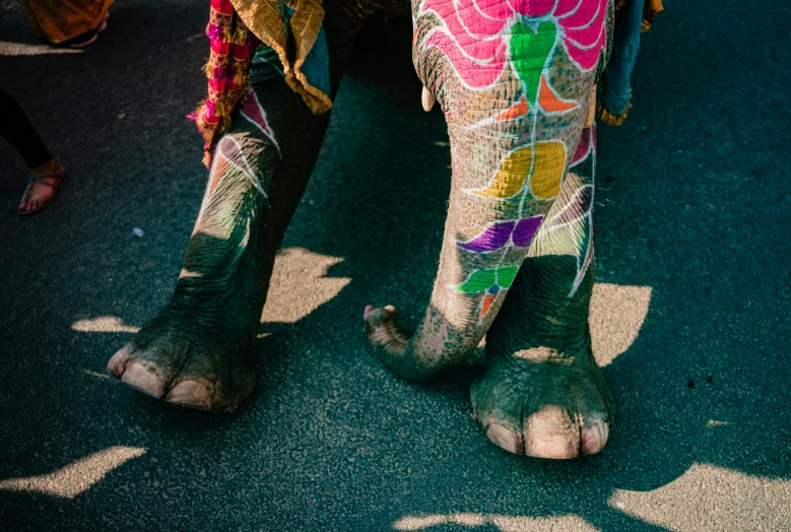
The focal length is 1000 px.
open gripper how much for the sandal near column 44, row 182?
10.7 centimeters
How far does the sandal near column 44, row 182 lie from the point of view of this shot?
310.1 centimeters
